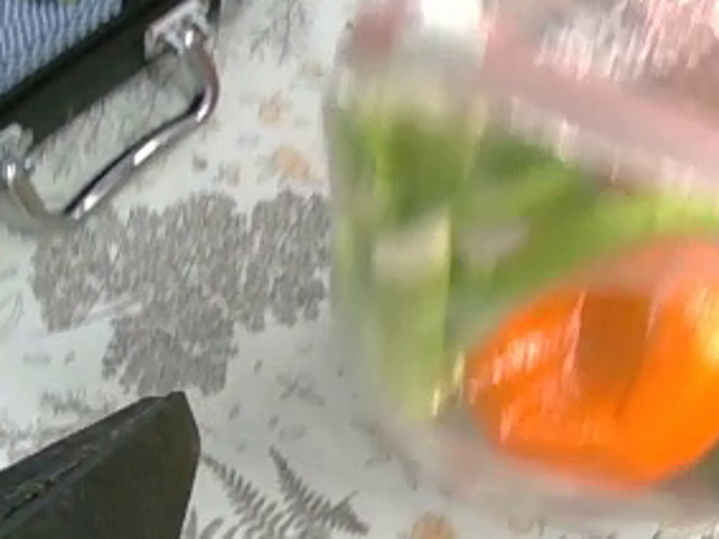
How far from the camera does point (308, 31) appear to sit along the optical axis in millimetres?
523

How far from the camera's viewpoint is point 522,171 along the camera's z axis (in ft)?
0.655

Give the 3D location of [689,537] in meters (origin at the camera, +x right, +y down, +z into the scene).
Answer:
(0.140, 0.114, 0.445)

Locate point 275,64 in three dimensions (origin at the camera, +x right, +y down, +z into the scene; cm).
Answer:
(-3.6, -9.3, 51.1)

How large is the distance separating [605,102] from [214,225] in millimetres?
294

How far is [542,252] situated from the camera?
209 millimetres

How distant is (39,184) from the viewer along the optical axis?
18.16 inches

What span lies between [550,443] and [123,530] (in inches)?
6.38

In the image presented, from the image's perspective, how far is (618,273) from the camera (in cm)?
21.8

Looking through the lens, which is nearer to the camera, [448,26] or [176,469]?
[176,469]

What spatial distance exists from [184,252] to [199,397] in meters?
0.063

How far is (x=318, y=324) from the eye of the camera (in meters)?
0.457

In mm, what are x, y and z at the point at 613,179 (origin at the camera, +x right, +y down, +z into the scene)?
(48, -17, 200)

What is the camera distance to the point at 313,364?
449 mm

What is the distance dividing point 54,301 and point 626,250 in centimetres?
28.7

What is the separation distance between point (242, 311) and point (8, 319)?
87 millimetres

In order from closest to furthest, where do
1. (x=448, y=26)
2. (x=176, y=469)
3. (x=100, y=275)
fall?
1. (x=176, y=469)
2. (x=448, y=26)
3. (x=100, y=275)

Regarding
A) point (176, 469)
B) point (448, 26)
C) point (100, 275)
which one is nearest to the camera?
point (176, 469)

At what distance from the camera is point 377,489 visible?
43.1cm

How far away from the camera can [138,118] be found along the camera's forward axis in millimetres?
485

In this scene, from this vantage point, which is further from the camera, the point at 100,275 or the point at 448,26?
the point at 100,275

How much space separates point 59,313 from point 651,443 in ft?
0.830
